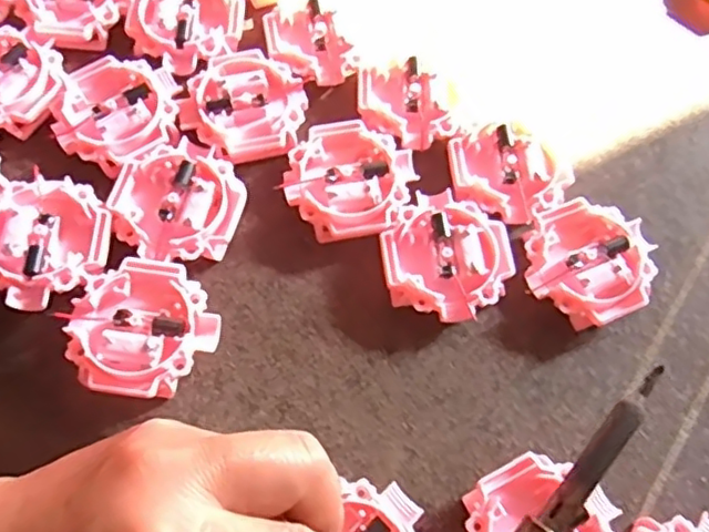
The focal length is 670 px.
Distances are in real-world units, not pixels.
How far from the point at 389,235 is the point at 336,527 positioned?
11.7cm

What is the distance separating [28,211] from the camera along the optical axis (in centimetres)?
26.7

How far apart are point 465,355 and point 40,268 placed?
0.171m

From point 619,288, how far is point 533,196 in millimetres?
52

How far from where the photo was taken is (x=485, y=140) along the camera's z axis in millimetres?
297

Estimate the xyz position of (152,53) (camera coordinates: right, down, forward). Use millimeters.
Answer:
(-92, -97, 305)

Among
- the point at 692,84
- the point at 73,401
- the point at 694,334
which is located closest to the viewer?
the point at 73,401

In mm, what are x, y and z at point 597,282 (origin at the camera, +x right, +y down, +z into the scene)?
(99, 7, 271)

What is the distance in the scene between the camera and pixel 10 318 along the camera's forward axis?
10.27 inches

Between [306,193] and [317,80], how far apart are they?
62 millimetres

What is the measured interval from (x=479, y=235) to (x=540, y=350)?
5.4 cm

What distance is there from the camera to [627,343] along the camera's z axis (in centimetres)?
27.9

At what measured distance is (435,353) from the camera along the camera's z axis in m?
0.272

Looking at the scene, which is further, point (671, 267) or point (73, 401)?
point (671, 267)

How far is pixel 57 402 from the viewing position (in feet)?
0.841

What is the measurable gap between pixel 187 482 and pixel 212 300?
0.344 feet

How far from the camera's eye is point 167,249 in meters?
0.267

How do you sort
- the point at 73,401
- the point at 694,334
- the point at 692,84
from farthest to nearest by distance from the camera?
1. the point at 692,84
2. the point at 694,334
3. the point at 73,401

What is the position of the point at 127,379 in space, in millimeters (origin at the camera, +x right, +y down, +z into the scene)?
(-83, 42, 244)

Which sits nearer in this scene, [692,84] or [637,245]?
[637,245]

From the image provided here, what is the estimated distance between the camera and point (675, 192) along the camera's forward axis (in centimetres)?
31.0

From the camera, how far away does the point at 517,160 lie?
0.957 ft

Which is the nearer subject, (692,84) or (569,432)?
(569,432)
